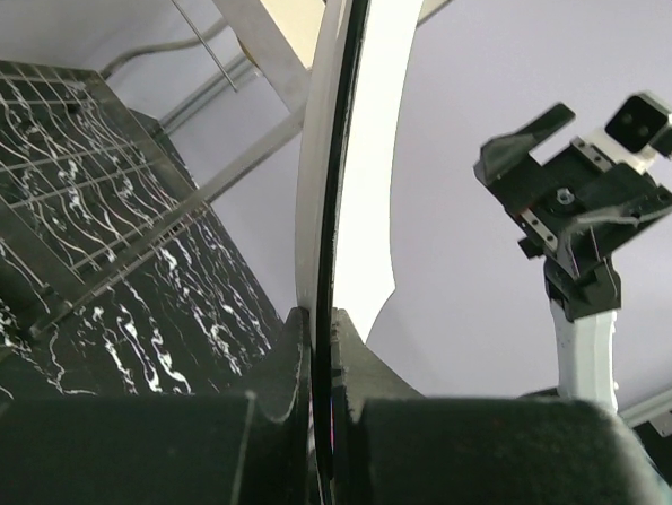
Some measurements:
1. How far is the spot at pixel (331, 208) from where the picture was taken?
Estimated at 10.5 cm.
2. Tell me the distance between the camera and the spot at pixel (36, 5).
I'd estimate 59.5 cm.
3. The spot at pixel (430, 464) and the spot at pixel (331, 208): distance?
Roughly 7.8 cm.
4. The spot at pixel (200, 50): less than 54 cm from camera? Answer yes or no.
no
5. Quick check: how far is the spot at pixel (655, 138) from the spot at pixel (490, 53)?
That's roughly 55.5 cm.
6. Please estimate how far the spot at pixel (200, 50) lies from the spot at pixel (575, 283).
About 79.1 cm apart.
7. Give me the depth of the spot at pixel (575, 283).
I'd say 48.8 cm.
